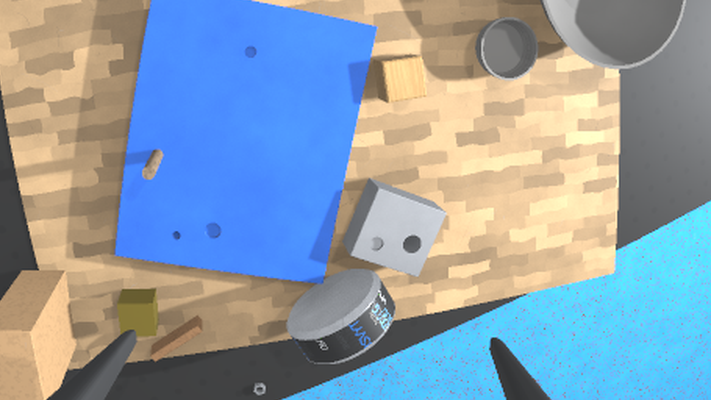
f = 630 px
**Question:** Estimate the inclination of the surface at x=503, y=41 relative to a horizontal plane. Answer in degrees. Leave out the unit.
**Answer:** 0

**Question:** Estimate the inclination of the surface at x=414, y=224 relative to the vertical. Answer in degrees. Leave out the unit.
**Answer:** 90

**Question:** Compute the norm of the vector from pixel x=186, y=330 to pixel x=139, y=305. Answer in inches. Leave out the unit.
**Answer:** 2

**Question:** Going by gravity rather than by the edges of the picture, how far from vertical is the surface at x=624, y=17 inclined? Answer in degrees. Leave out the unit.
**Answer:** 50

